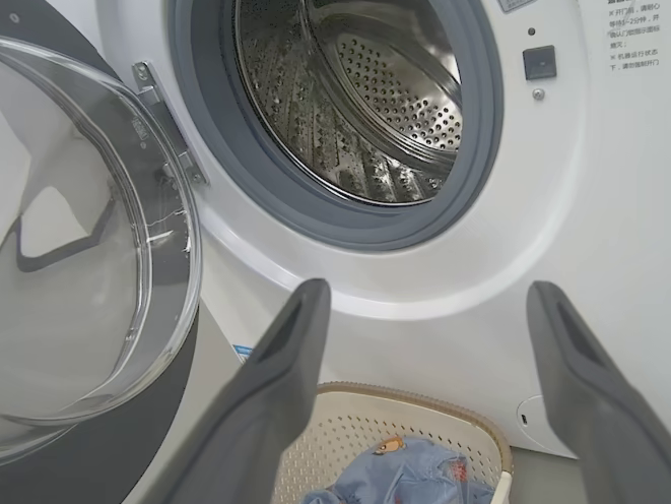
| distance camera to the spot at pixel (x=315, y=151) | 28 inches |
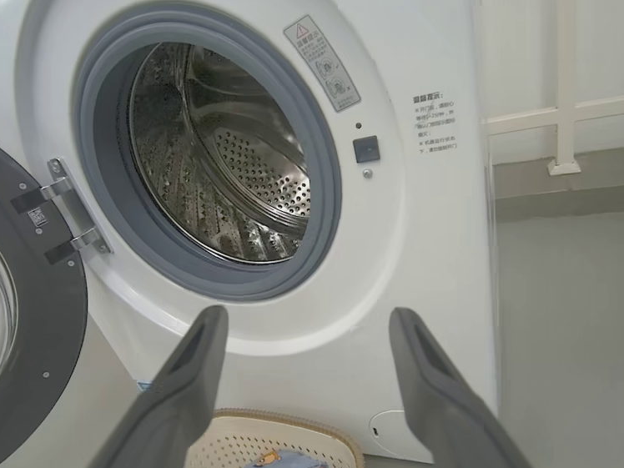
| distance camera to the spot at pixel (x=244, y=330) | 21 inches |
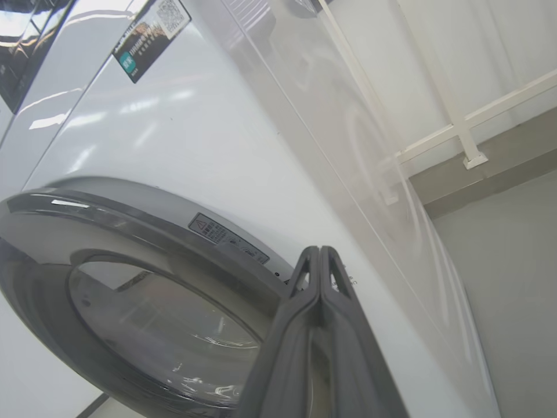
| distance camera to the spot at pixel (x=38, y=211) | 8 inches |
